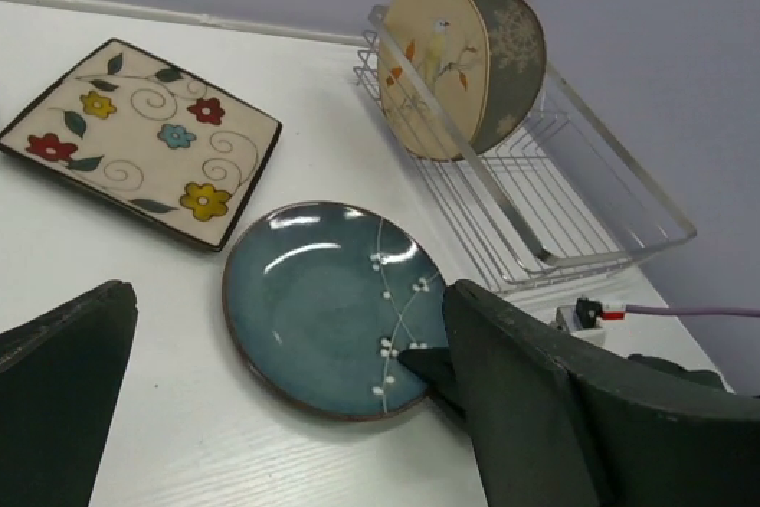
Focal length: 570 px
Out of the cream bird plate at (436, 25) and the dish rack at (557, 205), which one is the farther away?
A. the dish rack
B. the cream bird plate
A
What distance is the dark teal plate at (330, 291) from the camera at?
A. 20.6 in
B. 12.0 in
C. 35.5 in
A
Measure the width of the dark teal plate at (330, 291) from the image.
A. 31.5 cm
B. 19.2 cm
B
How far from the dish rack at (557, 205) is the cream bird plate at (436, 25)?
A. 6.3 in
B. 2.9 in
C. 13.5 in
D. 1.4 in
C
